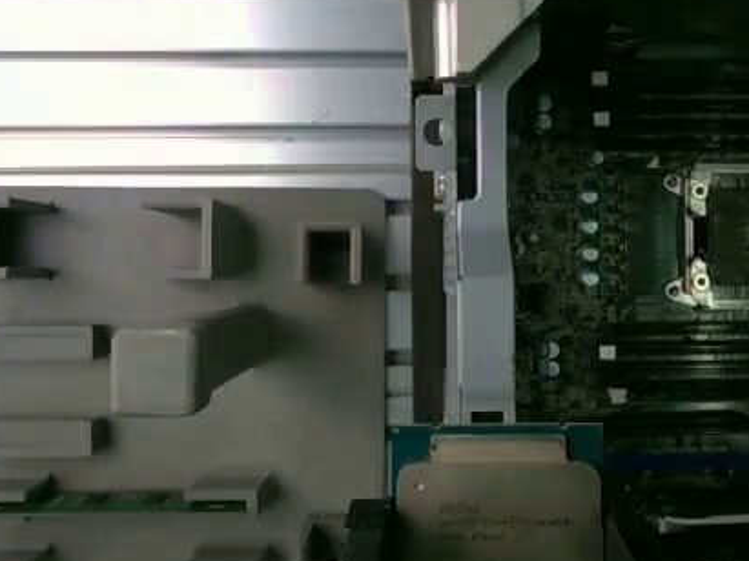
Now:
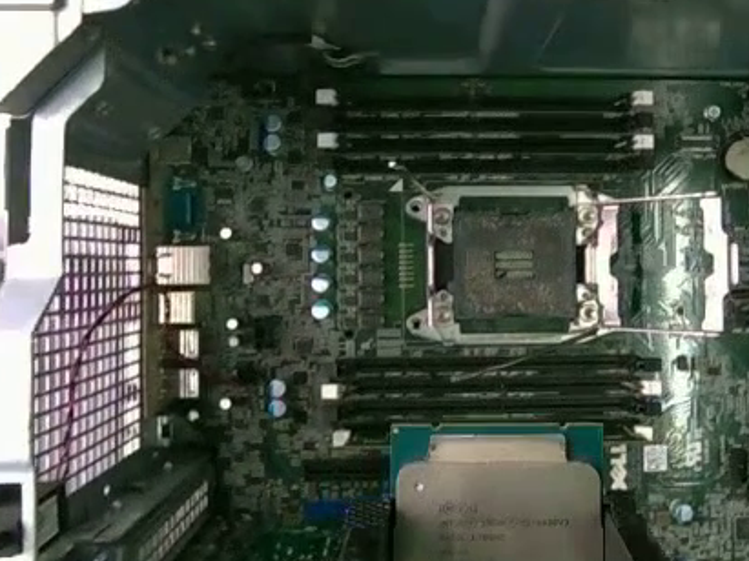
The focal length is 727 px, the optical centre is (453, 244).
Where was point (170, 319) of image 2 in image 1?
hidden
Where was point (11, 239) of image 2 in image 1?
[460, 195]
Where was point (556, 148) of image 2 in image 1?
out of view
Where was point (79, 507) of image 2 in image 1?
hidden
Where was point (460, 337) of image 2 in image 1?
[713, 304]
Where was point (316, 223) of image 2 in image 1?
[585, 196]
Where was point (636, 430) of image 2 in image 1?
out of view
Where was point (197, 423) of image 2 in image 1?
hidden
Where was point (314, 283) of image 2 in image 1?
[583, 252]
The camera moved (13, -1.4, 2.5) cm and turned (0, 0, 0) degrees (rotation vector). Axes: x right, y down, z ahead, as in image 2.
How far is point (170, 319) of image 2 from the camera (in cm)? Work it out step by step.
Same point in image 1: hidden, so can't triangulate
Depth by eye ≈ 31.4 cm
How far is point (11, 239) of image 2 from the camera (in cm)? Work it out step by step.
Same point in image 1: (460, 195)
Lens distortion: small
Corrected for the turn = (460, 195) rotated by (0, 0, 0) degrees = (460, 195)
Parallax in x = 460 − 11 = 449 px
Pixels from centre = 460 − 453 = 7 px
Depth = (focal length × move right − pixels from centre × move ahead) / parallax = (727 × 13 − 7 × 2.5) / 449 = (9451 − 17.5) / 449 = 9433.5 / 449 = 21.0 cm
